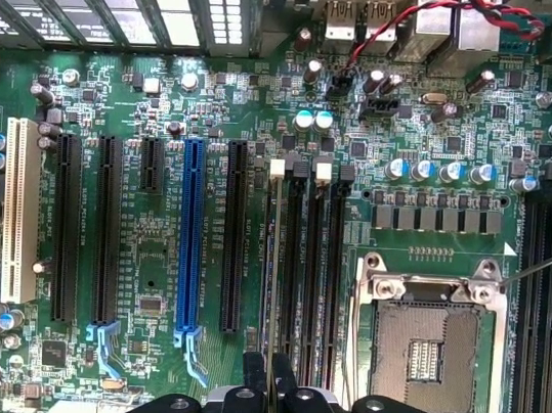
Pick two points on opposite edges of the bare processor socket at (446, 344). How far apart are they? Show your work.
Actual span ≈ 7.6 cm
Edges: (347, 340), (503, 347)
Span in the image = √((503 - 347)² + (347 - 340)²) = 156 px
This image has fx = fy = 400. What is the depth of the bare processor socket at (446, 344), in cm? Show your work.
Depth = focal length · actual span / span in the image = 400 · 7.6 / 156 = 19.5 cm
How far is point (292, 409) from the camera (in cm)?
10.4
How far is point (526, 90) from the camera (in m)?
0.19
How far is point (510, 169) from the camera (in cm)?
19.2
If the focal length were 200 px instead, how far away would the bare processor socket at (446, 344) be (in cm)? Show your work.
Depth = focal length · actual span / span in the image = 200 · 7.6 / 156 = 9.7 cm
